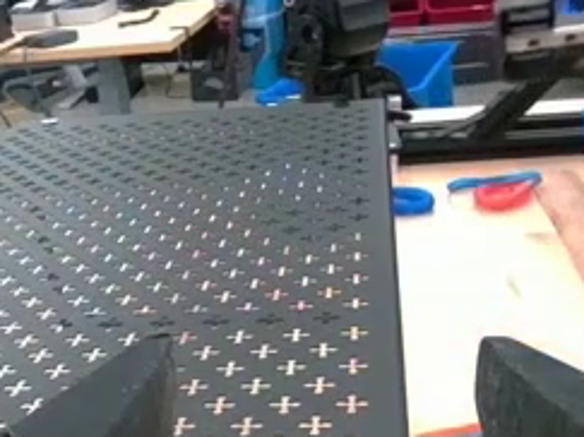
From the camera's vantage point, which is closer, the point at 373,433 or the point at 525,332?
the point at 373,433

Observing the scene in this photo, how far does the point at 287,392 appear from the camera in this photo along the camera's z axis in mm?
186

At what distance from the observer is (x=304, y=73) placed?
70.4 centimetres

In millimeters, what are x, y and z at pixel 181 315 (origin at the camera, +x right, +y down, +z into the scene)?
(-32, 28, 225)

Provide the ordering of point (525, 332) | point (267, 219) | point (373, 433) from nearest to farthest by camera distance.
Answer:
point (373, 433) → point (267, 219) → point (525, 332)

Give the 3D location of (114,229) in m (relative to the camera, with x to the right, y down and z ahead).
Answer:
(-0.066, 0.004, 0.286)

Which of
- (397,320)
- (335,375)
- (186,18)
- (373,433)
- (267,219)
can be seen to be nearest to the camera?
(373,433)

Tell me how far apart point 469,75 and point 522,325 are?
10.806 ft

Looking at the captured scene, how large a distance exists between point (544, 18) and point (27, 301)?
1.130 ft

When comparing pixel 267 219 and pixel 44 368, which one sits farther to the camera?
pixel 267 219

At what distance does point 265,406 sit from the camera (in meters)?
0.182

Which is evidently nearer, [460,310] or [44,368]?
[44,368]

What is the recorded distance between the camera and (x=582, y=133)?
715 mm

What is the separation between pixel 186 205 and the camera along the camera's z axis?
30.5 cm

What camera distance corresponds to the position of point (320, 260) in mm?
251

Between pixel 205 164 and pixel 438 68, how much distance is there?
1.811 metres

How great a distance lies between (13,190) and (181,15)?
1938 mm

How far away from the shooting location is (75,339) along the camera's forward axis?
0.713 feet

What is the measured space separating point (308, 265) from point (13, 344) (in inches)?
3.62

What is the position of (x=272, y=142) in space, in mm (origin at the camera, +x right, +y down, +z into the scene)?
(-9, -35, 366)

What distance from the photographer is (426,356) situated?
0.439 meters

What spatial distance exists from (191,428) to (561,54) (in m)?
0.368

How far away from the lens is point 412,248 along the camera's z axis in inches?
22.24
